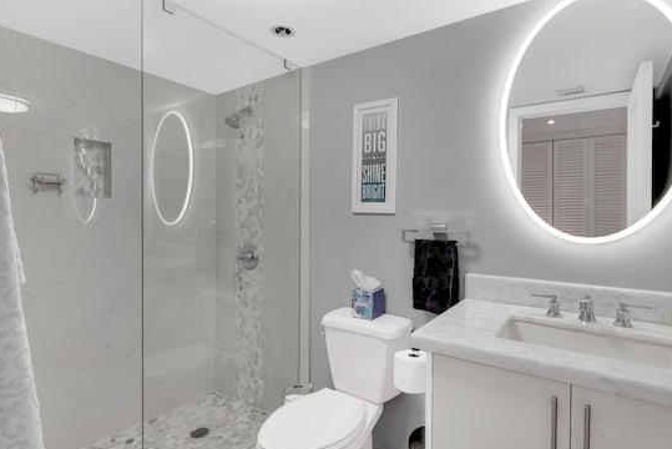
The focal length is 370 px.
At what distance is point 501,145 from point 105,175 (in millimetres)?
2140

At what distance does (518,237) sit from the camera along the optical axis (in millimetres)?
1543

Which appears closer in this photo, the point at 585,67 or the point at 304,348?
the point at 585,67

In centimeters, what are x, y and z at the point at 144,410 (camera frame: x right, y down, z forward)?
(-85, 83, 172)

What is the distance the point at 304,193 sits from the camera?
2.22 m

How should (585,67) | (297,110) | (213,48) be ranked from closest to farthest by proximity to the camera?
(585,67)
(213,48)
(297,110)

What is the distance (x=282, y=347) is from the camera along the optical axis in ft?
7.36

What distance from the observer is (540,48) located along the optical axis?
149 cm

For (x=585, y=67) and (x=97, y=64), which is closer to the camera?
(x=585, y=67)

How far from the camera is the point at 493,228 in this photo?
1.60m

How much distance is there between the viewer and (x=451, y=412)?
115cm

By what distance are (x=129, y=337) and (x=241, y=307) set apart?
0.68 meters

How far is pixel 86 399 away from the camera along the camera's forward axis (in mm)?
2102

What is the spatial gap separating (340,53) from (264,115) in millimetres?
567

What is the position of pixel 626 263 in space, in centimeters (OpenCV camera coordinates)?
(109, 15, 133)

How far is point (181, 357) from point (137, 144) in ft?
4.12

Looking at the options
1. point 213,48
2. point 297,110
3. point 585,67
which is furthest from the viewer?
point 297,110

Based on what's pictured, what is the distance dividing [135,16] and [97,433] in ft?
7.19

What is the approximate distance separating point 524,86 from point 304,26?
105cm

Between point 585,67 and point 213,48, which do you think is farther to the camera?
point 213,48

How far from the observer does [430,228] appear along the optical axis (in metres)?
1.74

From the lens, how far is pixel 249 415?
2205 mm

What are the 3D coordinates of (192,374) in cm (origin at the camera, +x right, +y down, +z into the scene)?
(-77, 81, 206)
